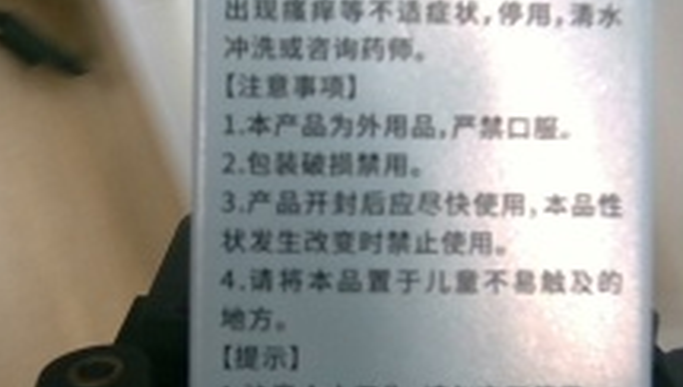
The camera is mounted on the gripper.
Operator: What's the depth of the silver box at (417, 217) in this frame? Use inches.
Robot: 2.7
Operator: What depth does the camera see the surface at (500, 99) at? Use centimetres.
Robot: 6.9
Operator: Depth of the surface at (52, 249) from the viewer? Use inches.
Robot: 11.7
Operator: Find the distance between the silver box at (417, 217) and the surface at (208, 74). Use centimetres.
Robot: 2.5
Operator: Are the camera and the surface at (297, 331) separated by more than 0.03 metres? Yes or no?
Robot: yes
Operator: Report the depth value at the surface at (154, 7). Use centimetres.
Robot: 30.6
